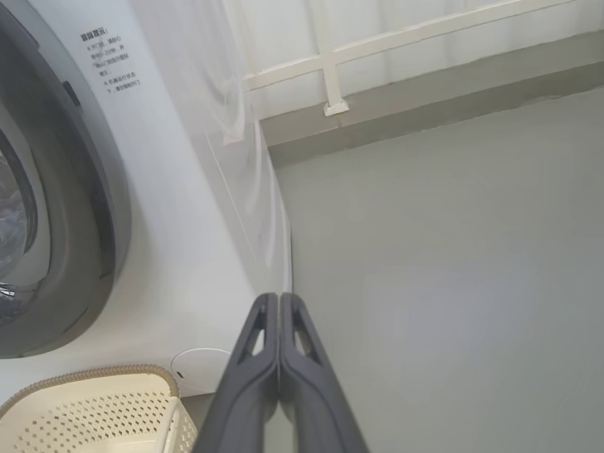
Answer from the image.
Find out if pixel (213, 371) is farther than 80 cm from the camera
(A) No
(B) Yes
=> A
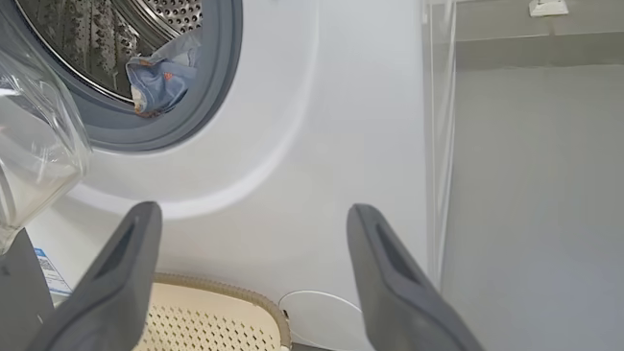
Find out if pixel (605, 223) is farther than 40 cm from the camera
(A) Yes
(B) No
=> A
